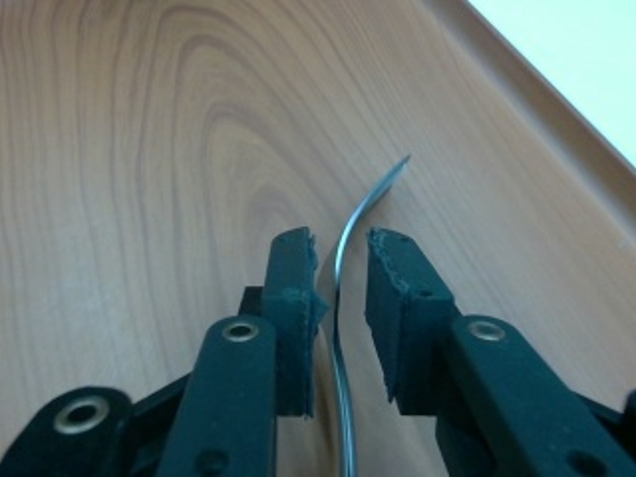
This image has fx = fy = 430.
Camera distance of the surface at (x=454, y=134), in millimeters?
173
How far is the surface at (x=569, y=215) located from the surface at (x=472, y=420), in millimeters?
119
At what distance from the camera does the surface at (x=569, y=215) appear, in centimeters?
15.6
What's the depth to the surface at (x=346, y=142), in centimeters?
16.8
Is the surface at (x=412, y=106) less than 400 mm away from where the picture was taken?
yes
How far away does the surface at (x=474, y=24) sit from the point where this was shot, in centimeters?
19.9
